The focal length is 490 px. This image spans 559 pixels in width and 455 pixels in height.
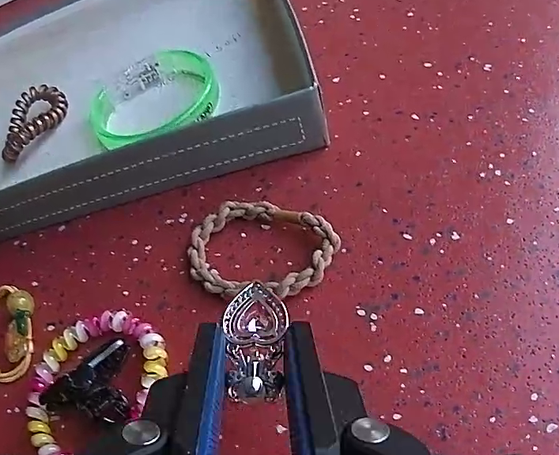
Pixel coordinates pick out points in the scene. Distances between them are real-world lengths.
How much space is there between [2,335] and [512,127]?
0.27 meters

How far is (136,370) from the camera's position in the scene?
18.2 centimetres

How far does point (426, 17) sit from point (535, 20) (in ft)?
0.24

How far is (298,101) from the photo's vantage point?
0.663ft

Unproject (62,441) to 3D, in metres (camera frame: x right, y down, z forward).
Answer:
(-0.087, 0.088, 0.170)

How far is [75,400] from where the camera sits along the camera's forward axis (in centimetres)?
17.0

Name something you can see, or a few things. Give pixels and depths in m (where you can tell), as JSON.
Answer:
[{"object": "braided bracelet", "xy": [263, 241]}, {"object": "heart hair clip", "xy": [257, 322], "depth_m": 0.125}, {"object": "red table", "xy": [541, 189], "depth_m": 0.190}]

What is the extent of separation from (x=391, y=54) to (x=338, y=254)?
132 millimetres

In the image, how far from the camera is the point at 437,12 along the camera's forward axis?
276mm

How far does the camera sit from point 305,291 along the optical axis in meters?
0.19

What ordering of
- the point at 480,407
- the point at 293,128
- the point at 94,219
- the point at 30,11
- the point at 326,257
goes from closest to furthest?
the point at 480,407 → the point at 326,257 → the point at 293,128 → the point at 94,219 → the point at 30,11

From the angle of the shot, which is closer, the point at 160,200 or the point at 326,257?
the point at 326,257

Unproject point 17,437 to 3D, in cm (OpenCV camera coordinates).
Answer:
(-11.1, 9.2, 17.3)

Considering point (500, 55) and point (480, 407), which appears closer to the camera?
point (480, 407)

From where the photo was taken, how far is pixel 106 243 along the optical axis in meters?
0.22

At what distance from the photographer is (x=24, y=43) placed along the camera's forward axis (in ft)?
1.15

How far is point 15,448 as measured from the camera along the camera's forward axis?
0.560 ft

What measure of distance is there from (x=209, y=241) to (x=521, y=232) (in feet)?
0.44
